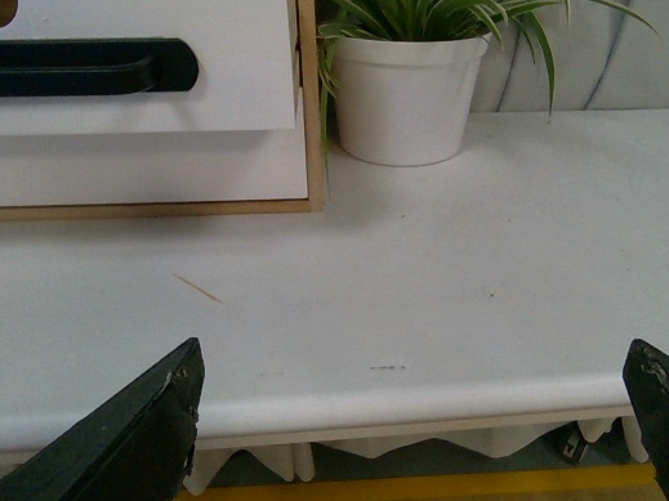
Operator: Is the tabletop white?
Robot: Yes, it's white.
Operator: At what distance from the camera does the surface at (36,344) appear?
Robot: 13.0 in
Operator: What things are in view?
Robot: Potted plant, drawer unit with dark handle, white tabletop, gripper fingers, pale fabric, yellow strip
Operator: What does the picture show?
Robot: A white tabletop with a leafy plant in a white pot beside a white drawer unit with a dark handle, seen between two dark gripper fingers.
